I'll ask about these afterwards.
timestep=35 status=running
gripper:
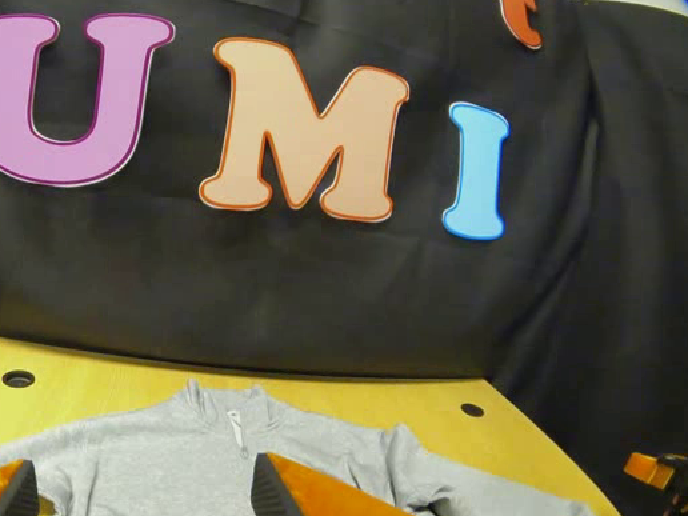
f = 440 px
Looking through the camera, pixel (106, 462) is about 15.3 inches away.
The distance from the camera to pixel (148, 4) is 19.0 inches.
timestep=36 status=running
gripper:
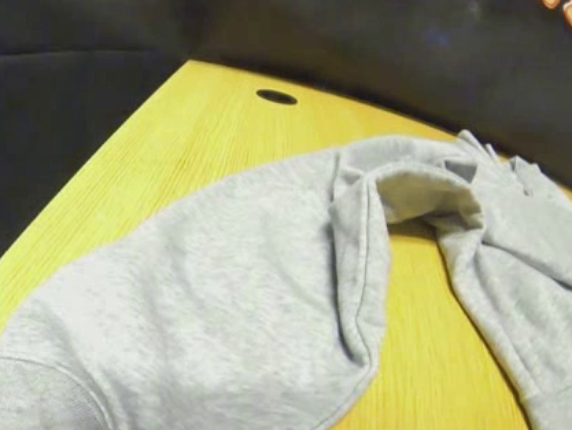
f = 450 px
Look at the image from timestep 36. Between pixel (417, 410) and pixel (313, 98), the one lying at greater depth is pixel (313, 98).
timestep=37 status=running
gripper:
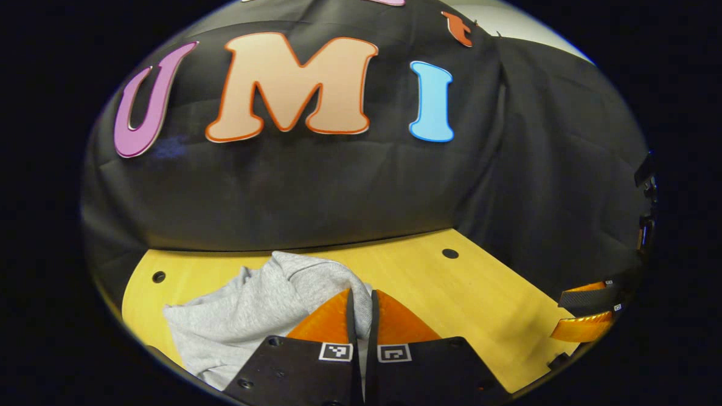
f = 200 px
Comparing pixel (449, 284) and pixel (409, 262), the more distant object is pixel (409, 262).
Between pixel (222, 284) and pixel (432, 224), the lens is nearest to pixel (222, 284).
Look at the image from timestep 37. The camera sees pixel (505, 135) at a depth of 18.9 inches.
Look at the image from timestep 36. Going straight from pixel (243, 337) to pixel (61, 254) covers 4.5 inches.
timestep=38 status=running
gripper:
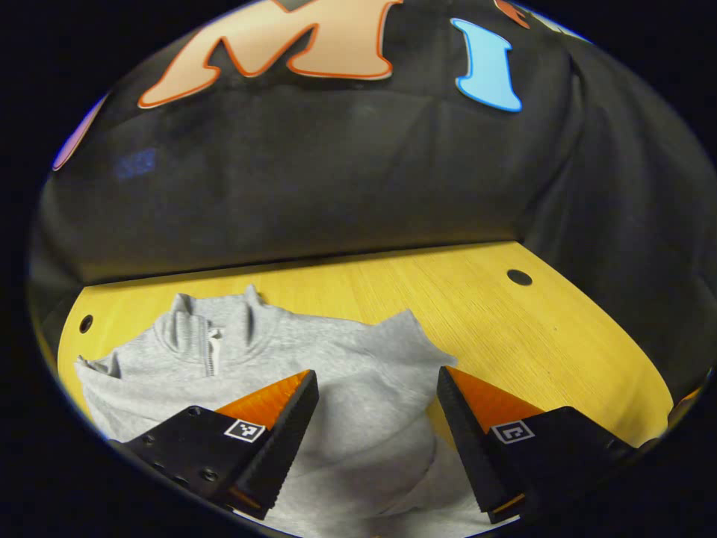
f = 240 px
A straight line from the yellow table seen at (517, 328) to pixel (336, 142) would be 13.8 inches long.
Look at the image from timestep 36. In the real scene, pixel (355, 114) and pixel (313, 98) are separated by 2.5 inches, point to point.
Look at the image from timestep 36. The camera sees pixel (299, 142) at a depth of 17.3 inches.
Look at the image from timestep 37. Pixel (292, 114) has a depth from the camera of 12.5 inches.
